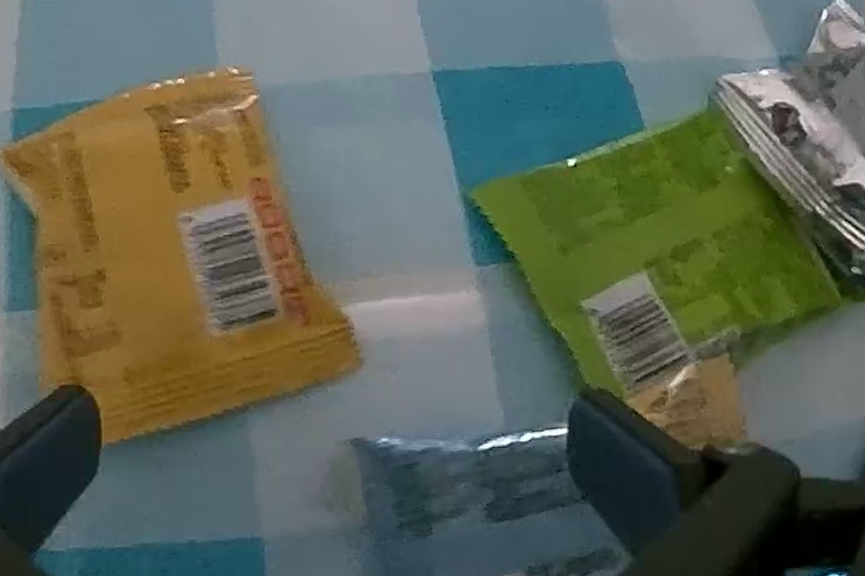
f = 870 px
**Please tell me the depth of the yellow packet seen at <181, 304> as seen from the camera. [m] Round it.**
0.18 metres.

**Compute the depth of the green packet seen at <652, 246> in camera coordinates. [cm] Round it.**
20 centimetres.

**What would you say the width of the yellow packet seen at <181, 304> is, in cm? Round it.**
6 centimetres.

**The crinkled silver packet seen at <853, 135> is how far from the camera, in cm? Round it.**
18 centimetres.

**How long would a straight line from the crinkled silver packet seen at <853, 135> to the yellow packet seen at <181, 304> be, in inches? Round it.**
6 inches.

